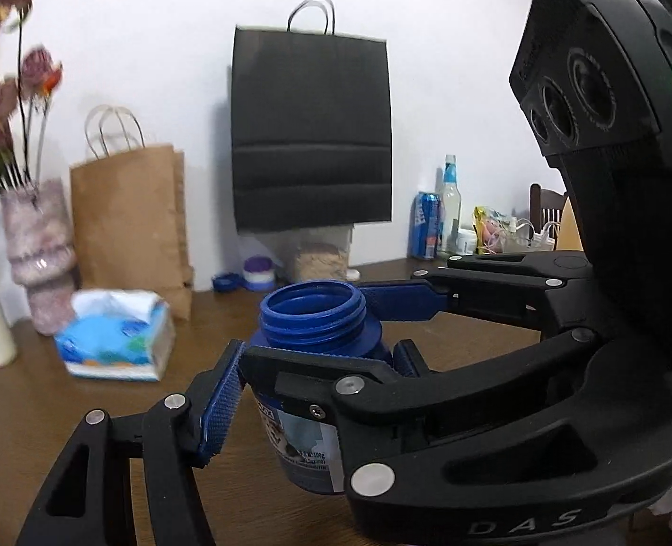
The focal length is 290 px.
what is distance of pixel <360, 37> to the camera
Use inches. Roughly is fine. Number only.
14
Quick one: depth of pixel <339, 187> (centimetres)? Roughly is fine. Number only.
43
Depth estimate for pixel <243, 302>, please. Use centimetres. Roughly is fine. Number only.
47
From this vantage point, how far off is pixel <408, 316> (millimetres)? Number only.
128
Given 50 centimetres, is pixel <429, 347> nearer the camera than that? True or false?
true
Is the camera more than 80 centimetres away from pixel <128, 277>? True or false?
false
